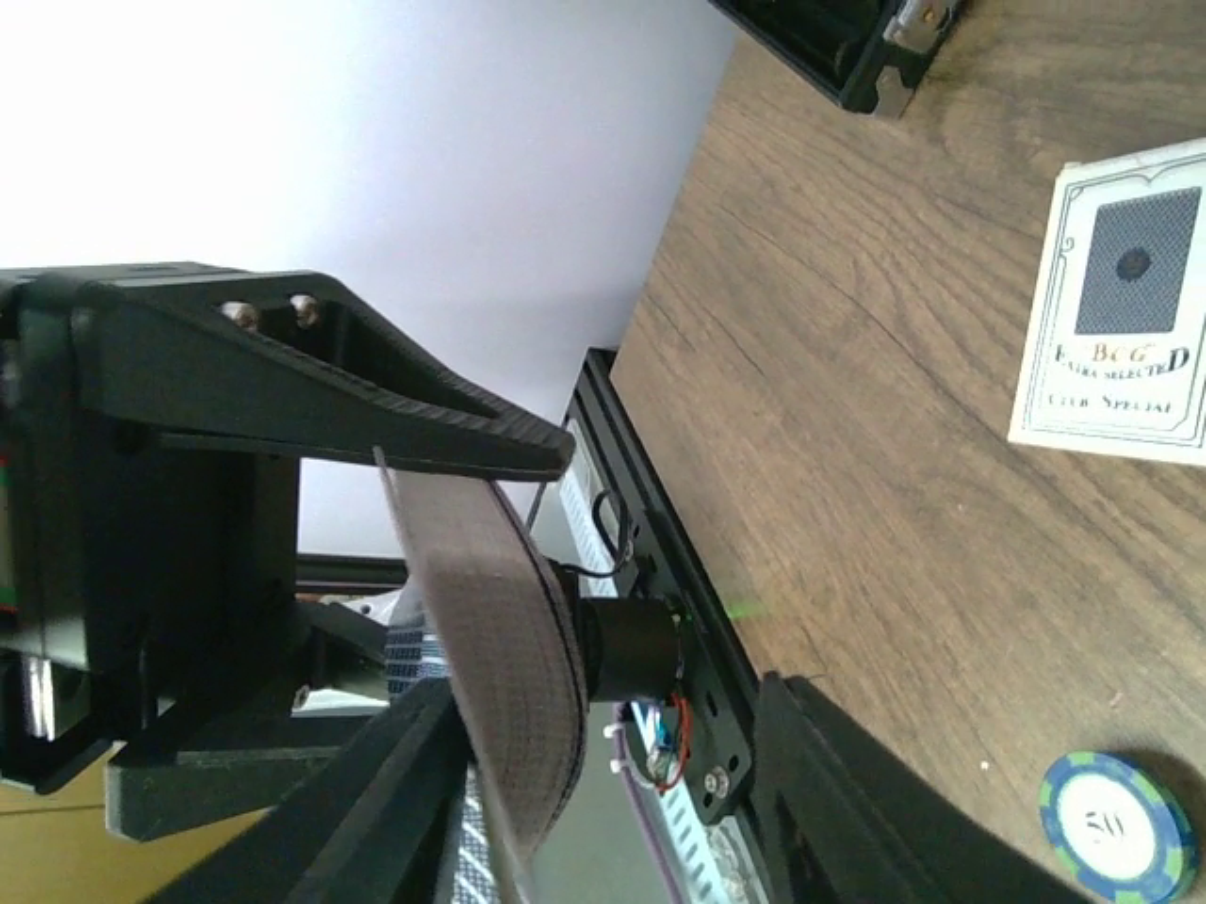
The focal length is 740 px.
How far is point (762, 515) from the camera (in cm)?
40.3
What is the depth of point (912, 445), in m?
0.310
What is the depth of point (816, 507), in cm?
36.2
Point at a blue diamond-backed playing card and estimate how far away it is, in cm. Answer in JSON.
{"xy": [1112, 385], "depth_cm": 21.6}
